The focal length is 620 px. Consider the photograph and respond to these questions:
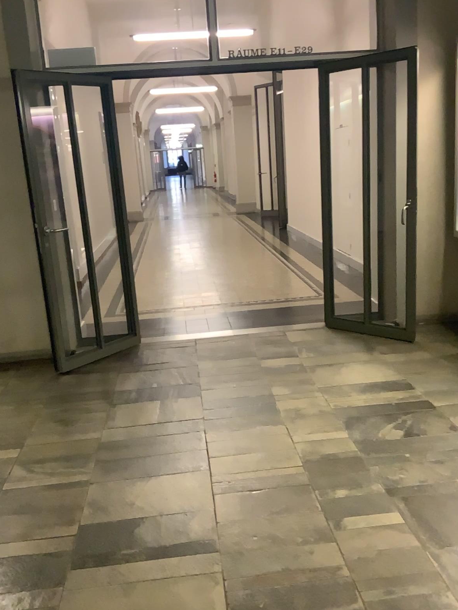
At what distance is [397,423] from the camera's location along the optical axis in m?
3.40

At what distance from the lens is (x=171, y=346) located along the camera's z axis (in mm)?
4984

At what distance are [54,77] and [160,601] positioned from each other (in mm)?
3530

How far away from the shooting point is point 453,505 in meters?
2.59

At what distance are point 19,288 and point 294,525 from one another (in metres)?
3.16

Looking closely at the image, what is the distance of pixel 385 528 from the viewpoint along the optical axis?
247cm

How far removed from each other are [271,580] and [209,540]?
35cm

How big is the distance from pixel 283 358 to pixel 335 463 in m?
1.62

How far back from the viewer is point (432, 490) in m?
2.71

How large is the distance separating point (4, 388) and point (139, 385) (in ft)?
3.18

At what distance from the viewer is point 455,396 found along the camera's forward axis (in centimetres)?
371

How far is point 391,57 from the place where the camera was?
4.83 metres

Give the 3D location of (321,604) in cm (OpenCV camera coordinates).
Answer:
(31, 101, 209)

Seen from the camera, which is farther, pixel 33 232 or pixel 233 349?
pixel 233 349

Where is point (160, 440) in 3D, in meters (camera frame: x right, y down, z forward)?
(-0.37, 0.74, 3.38)

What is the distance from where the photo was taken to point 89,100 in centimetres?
462

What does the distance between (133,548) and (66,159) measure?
299 centimetres

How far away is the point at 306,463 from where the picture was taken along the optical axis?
302 centimetres

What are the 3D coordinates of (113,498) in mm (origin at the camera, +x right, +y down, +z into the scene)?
(-524, 880, 2827)
